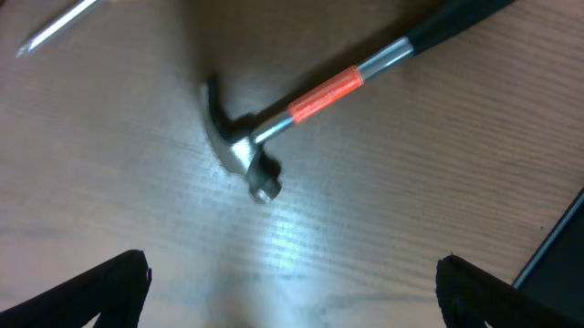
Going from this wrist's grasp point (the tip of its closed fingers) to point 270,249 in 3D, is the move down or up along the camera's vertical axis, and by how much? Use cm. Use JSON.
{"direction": "down", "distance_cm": 1.9}

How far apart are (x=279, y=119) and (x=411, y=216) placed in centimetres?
10.3

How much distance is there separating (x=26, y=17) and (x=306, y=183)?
0.15 metres

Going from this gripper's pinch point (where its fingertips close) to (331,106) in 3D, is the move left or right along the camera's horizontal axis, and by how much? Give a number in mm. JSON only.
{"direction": "right", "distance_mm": 20}

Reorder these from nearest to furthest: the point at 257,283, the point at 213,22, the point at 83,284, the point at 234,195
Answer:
the point at 83,284, the point at 213,22, the point at 234,195, the point at 257,283

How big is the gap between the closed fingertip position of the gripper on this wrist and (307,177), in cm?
7.5

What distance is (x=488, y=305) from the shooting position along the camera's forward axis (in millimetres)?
71

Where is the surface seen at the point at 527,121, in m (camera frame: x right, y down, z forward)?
(0.125, -0.023, 0.157)

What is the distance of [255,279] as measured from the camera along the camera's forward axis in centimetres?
19.7

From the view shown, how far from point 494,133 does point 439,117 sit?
3.4cm

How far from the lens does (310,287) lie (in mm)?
202

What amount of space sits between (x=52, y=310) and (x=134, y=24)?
118 mm

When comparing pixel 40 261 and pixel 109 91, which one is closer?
pixel 109 91

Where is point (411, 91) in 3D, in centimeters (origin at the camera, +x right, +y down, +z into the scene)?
(5.9, -3.7, 14.8)

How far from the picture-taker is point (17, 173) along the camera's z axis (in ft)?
0.52

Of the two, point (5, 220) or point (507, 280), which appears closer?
point (5, 220)

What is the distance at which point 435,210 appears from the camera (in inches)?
7.05

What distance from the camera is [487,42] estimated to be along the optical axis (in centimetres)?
13.9

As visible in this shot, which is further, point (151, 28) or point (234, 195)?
point (234, 195)

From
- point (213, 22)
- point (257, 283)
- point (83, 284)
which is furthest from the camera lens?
point (257, 283)

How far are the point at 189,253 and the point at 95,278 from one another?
118mm

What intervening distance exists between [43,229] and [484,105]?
0.844ft

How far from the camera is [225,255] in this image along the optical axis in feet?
0.61

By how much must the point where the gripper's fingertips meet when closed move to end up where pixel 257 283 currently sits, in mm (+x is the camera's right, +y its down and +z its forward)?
(-23, 47, 104)

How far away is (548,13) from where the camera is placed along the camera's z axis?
0.442ft

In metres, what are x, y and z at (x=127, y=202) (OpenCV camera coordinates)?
(-0.095, 0.022, 0.168)

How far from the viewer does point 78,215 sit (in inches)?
6.70
